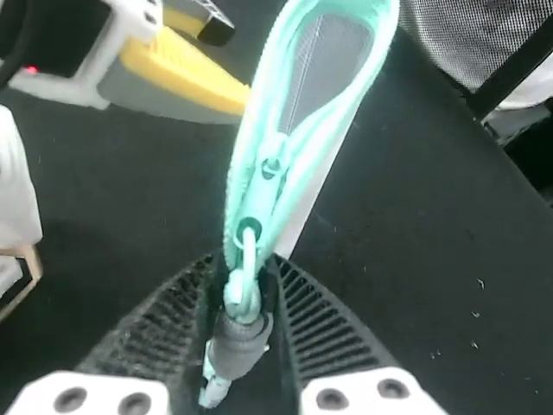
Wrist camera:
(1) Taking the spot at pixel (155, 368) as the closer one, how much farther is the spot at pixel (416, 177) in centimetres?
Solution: 32.3
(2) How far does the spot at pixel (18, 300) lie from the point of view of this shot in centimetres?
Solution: 22.6
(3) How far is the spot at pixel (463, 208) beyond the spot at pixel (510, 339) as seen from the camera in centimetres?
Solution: 5.8
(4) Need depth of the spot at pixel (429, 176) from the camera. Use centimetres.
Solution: 41.0
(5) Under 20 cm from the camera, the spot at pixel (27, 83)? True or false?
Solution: True
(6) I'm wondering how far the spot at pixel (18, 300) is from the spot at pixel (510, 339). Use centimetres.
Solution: 38.0
